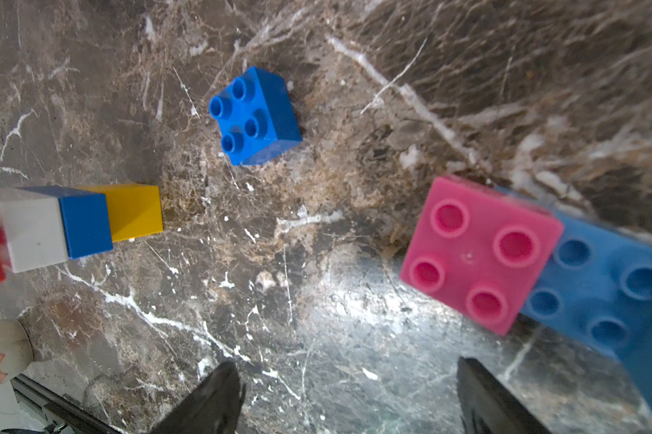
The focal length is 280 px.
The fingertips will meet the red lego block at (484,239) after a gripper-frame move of 3cm to the right, 5cm up and 0cm back.
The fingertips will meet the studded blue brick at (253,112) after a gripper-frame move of 4cm to the left, 7cm up and 7cm forward.
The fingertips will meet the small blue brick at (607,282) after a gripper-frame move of 7cm to the right, 4cm up and 0cm back.
